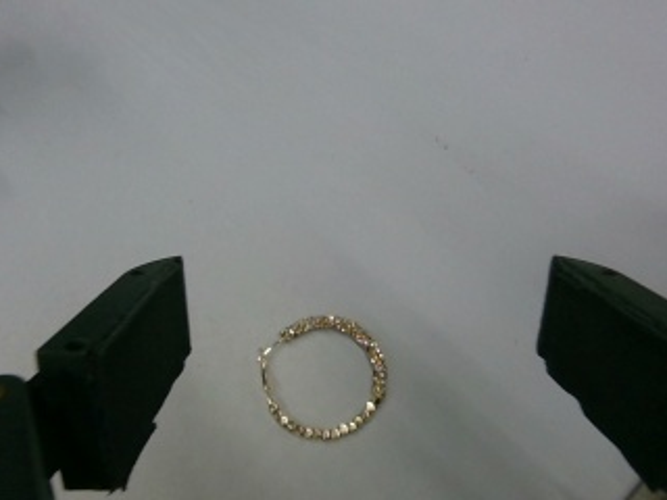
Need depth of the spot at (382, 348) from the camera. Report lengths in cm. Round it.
about 16 cm
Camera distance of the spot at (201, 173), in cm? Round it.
about 22 cm
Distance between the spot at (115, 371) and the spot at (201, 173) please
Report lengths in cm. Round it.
about 16 cm
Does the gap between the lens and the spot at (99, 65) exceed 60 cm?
no
